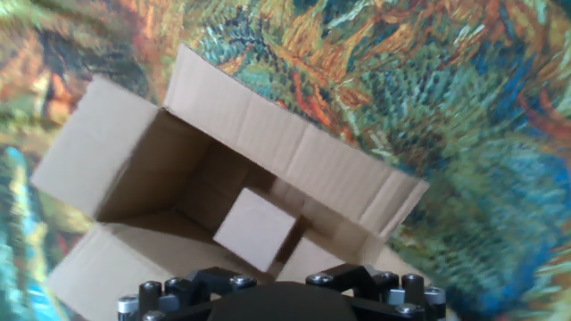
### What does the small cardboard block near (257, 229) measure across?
2.3 inches, roughly.

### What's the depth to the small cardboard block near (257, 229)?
Maybe 15.0 inches.

